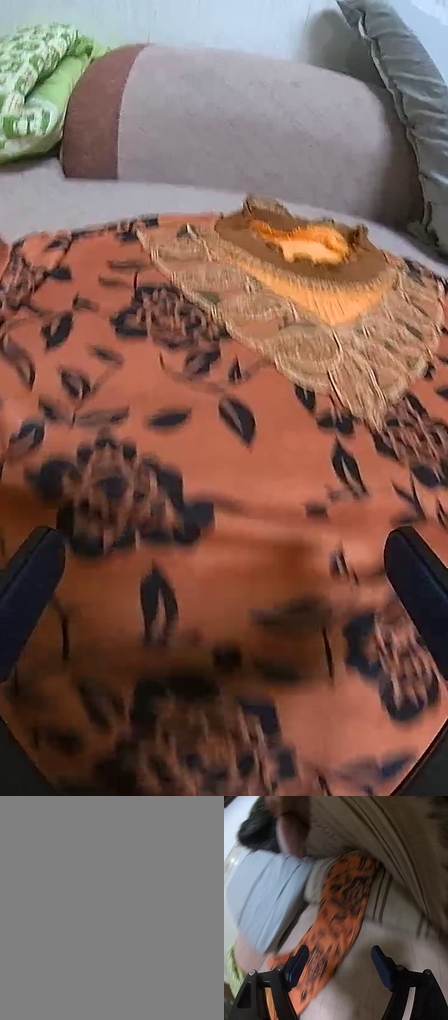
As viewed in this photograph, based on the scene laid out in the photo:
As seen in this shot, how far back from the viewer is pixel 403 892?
0.476 feet

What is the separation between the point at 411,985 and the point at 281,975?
0.095 metres

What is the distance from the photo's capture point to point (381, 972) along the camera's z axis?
74 mm

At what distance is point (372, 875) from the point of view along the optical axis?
0.184m

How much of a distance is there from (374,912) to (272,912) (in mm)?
255

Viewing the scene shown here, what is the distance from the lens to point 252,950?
1.210 feet

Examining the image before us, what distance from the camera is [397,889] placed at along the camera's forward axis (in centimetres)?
15.3

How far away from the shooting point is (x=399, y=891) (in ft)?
0.491

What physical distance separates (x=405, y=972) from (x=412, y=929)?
95 mm

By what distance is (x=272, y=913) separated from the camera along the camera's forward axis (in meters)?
0.257

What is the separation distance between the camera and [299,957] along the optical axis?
0.085m

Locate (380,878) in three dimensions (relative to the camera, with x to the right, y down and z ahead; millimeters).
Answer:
(80, -55, 178)

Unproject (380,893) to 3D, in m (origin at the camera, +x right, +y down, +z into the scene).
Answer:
(0.076, -0.026, 0.171)

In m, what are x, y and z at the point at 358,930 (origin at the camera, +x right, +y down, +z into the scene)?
(0.040, 0.040, 0.184)

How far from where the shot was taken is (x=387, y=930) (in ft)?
0.519
